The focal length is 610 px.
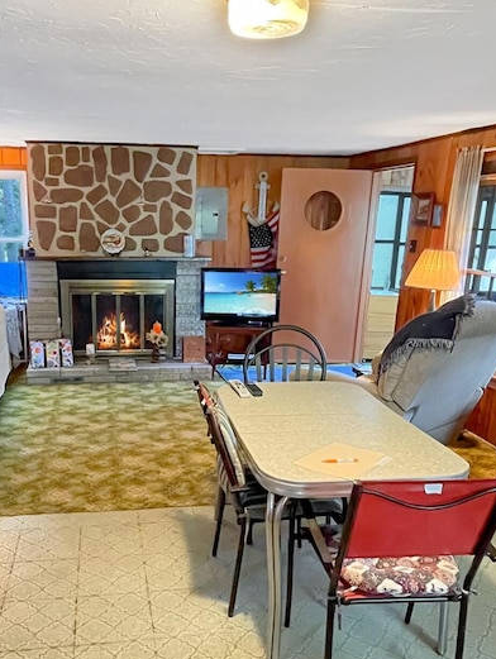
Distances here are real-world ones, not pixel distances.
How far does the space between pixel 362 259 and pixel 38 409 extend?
358 cm

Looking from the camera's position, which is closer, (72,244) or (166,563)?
(166,563)

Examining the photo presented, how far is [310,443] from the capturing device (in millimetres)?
2279

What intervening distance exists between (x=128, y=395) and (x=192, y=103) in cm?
259

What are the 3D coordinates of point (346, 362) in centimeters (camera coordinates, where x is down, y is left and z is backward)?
(36, -102, -659)

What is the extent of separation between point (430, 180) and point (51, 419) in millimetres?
3586

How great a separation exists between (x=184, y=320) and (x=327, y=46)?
4.05m

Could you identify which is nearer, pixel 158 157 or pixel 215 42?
pixel 215 42

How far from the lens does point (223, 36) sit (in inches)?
88.9

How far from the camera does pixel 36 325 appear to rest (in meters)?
5.86

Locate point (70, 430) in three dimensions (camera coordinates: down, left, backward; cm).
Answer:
(74, 130, -431)

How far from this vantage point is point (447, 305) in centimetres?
355

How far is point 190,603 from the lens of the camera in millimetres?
2397

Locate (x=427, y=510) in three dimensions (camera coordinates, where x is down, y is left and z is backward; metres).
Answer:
(0.50, -0.49, -1.70)

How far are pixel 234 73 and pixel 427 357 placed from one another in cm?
172

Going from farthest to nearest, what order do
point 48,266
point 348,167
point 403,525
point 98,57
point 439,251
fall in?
point 348,167, point 48,266, point 439,251, point 98,57, point 403,525

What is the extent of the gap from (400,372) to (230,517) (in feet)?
4.09

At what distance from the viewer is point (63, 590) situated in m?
2.43

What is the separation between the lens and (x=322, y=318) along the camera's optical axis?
654 cm

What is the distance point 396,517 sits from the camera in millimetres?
1705

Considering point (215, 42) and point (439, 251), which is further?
point (439, 251)

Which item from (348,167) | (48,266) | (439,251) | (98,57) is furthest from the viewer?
(348,167)

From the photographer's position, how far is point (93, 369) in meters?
5.69
